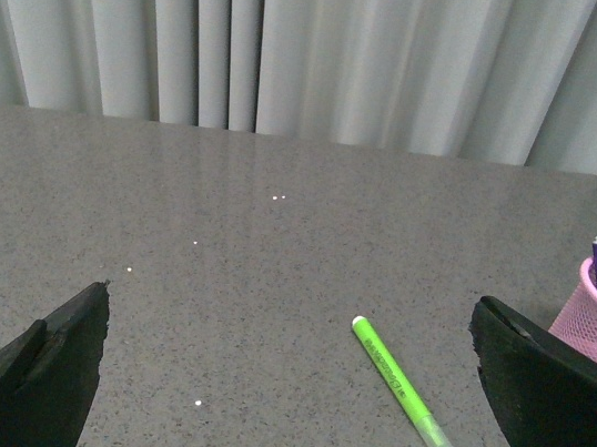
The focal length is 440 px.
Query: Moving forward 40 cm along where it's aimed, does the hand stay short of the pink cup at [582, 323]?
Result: no
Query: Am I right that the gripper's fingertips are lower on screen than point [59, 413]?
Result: no
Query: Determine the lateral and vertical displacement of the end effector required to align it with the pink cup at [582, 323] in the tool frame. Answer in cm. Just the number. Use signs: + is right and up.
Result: [24.4, -17.3]
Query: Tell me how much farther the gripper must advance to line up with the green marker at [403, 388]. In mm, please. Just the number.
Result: 134
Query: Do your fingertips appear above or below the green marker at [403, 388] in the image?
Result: above
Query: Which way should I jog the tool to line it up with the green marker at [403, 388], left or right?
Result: right
